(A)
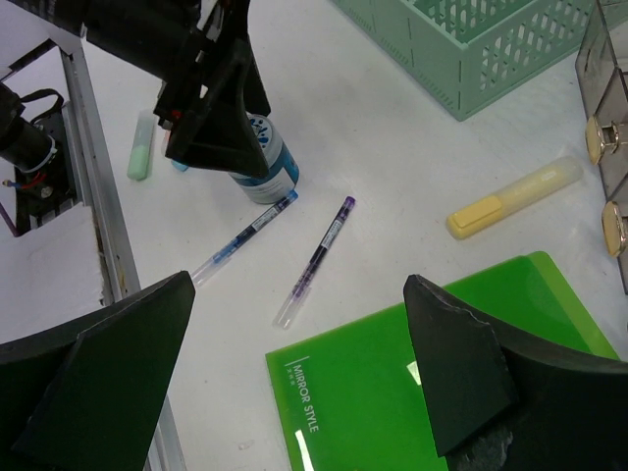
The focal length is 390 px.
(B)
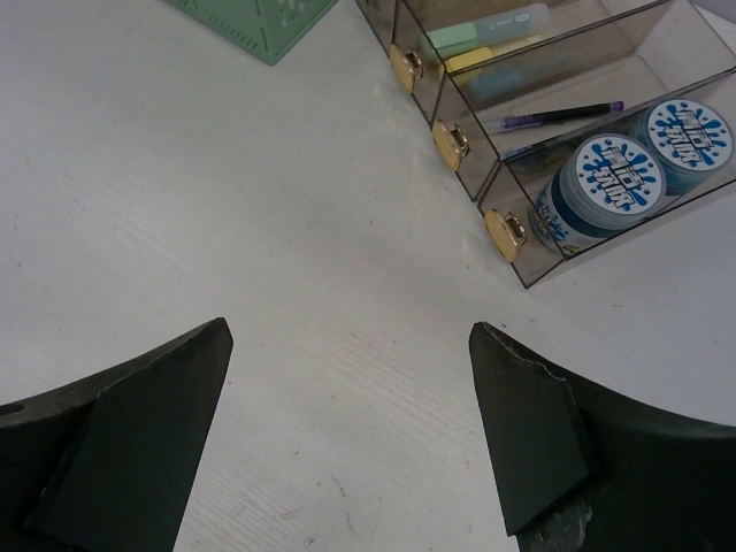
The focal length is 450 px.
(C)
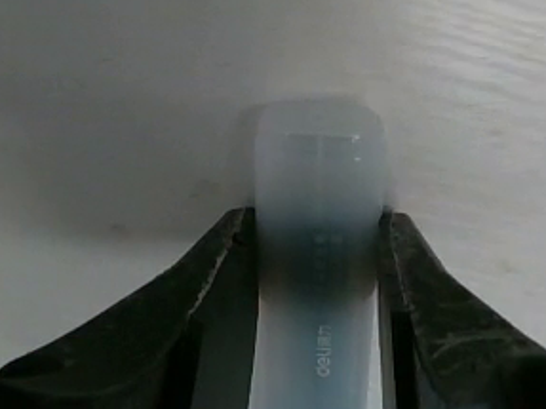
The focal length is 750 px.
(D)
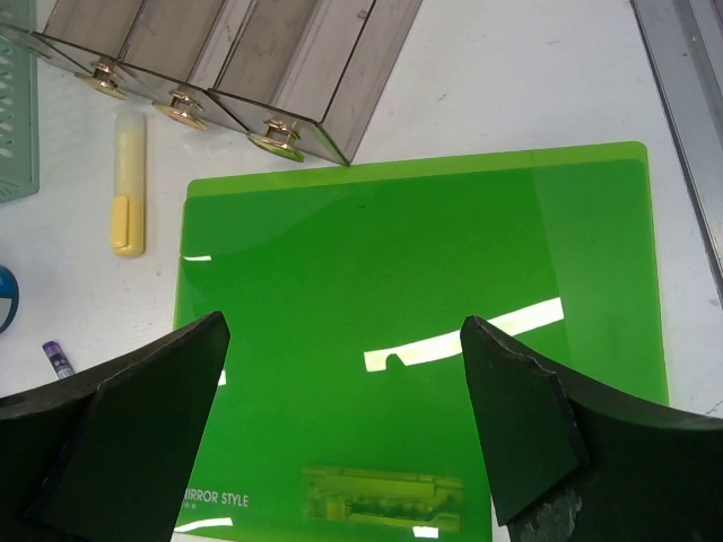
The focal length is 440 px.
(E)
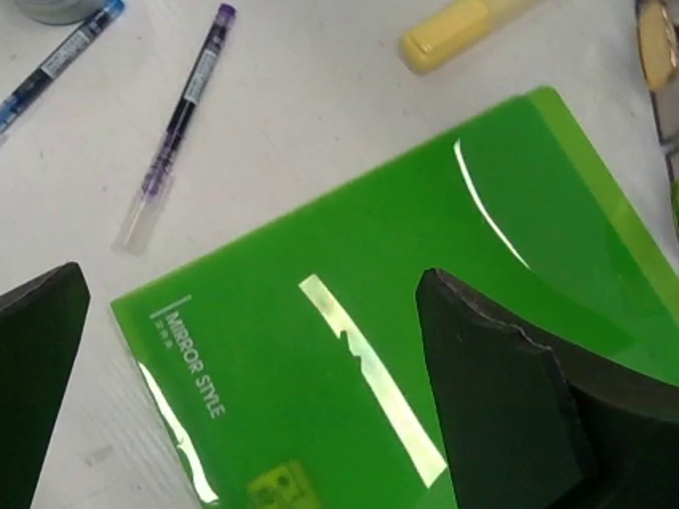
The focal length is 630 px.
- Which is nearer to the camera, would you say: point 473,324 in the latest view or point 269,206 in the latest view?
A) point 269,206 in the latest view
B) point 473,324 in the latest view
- B
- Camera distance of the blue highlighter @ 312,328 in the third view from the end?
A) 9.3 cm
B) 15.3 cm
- B
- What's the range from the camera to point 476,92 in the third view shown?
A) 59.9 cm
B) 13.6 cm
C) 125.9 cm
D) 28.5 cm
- B
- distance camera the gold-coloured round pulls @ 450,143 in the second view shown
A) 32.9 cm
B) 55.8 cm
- A
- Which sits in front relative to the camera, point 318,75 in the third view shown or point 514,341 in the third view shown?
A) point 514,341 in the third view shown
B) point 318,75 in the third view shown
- A
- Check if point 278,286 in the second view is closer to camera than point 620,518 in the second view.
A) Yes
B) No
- B
